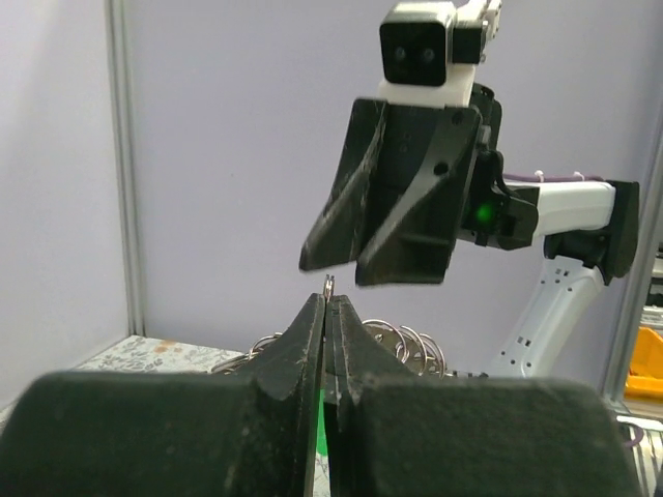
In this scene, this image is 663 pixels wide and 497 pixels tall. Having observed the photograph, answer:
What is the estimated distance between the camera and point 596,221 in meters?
0.47

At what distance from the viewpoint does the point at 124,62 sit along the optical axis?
0.84 m

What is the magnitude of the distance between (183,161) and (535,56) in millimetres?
708

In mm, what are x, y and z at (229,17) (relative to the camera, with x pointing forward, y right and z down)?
(778, -204, -463)

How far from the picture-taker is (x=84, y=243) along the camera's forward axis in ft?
2.67

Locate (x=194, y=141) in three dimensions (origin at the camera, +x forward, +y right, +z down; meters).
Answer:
(0.850, -0.296, -0.239)

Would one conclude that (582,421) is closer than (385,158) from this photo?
Yes

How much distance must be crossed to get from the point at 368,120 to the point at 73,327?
820 millimetres

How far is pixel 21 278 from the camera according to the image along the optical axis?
687 millimetres

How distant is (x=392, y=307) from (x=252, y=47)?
58.8cm

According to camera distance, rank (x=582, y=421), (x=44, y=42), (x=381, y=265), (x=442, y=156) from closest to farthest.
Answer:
(x=582, y=421)
(x=381, y=265)
(x=442, y=156)
(x=44, y=42)

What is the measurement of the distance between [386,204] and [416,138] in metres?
0.04

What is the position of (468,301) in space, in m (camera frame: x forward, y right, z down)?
(0.803, 0.269, 0.096)

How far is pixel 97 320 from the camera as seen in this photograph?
86.7cm

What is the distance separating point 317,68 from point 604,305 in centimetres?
70.0

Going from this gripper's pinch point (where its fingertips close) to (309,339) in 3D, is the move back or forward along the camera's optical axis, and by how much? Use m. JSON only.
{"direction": "back", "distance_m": 0.052}

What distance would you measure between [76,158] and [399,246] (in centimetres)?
80.1

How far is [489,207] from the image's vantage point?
33.4 cm

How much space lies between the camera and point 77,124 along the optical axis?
0.77m

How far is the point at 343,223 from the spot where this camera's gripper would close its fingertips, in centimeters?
7.2

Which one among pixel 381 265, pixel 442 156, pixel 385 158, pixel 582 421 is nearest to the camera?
pixel 582 421

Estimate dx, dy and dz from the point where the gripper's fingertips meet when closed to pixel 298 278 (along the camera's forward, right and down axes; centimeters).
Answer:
(71.5, -7.1, 3.3)

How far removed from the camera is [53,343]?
762 millimetres

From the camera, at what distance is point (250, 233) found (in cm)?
86.8

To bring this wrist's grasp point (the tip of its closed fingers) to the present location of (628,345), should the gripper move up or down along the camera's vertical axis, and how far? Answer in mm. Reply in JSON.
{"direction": "down", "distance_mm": 149}

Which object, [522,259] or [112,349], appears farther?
[112,349]

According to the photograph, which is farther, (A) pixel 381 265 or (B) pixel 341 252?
(B) pixel 341 252
